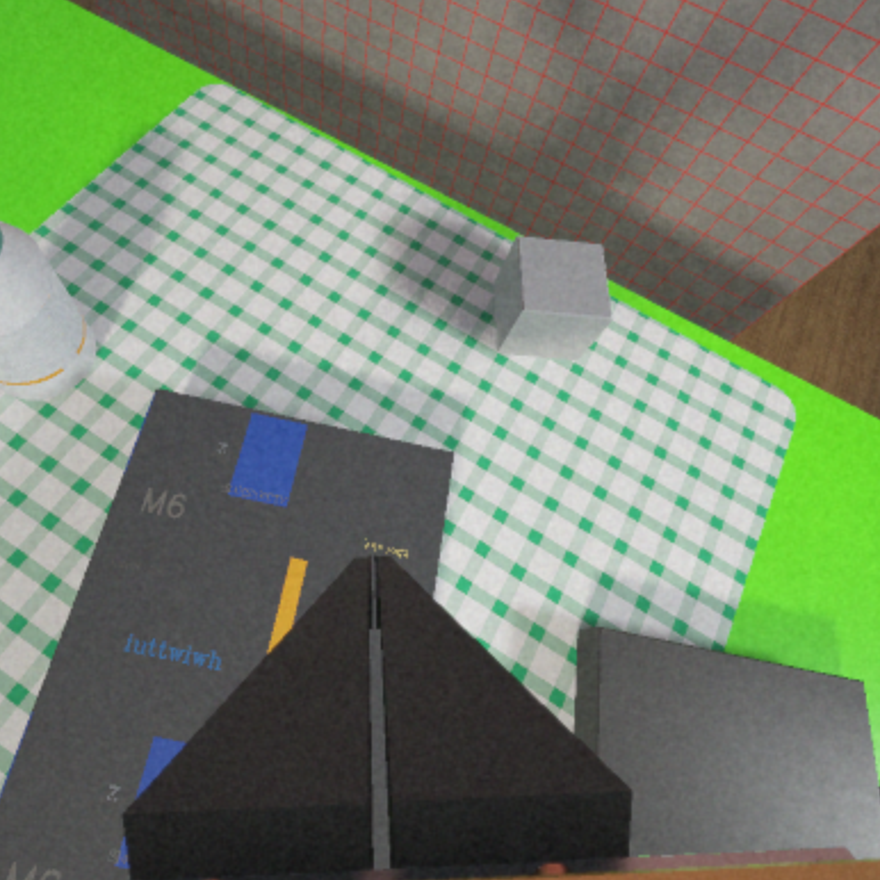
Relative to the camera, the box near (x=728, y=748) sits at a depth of 21.8 cm.
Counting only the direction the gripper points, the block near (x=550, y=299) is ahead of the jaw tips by 12.3 cm.
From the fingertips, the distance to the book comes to 8.5 cm.
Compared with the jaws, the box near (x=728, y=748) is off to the right.
